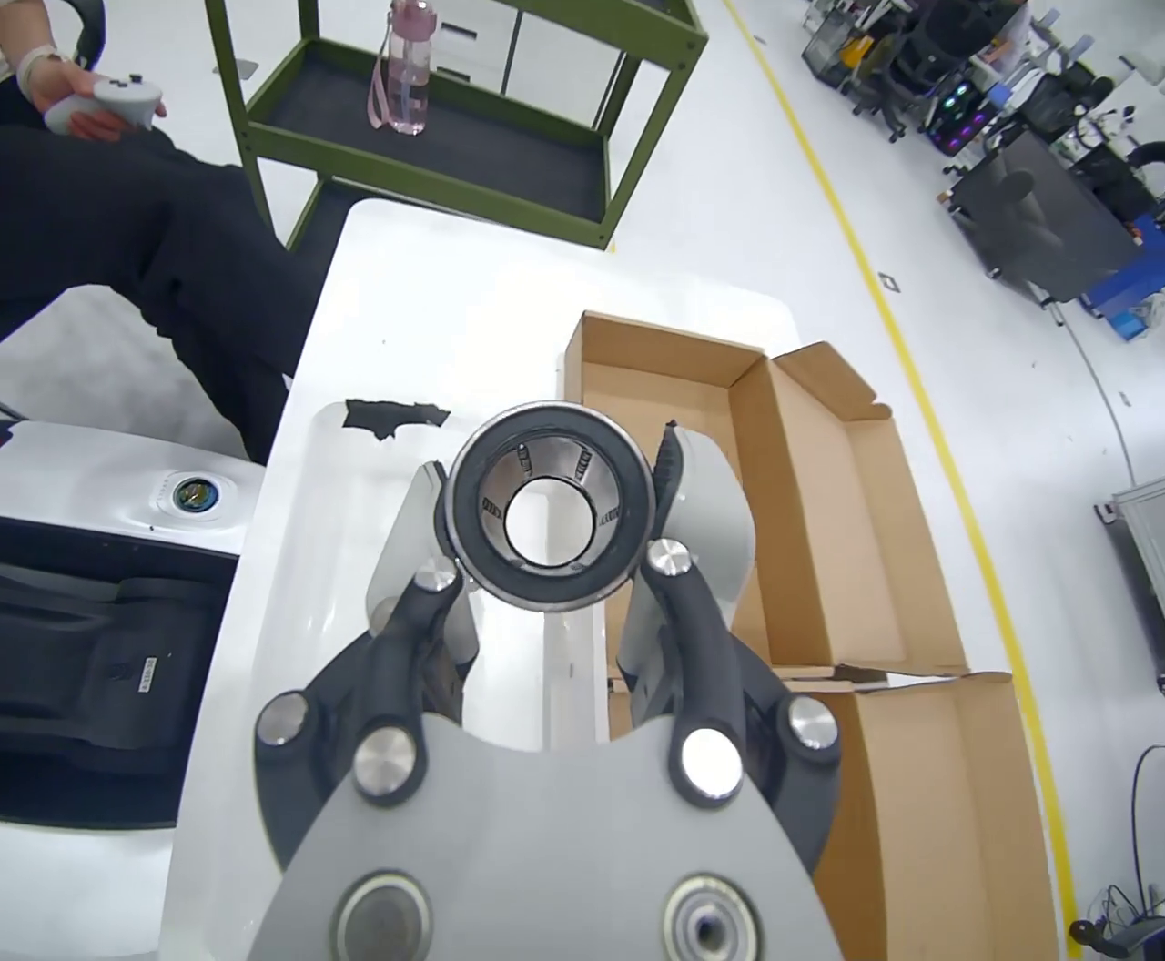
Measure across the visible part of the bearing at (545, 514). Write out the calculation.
Real size ≈ 5.0 cm
Opposite edges: (508, 603), (590, 409)
Size in pixels = √((590 − 508)² + (603 − 409)²) = 211 px
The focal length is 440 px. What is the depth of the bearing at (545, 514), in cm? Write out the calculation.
Depth = focal length × real size ÷ size in pixels = 440 × 5.0 ÷ 211 = 10.4 cm
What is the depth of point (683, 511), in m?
0.099
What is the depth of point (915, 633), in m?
0.459
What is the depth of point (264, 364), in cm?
53.5
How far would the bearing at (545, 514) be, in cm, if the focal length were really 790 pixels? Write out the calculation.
Depth = focal length × real size ÷ size in pixels = 790 × 5.0 ÷ 211 = 18.7 cm
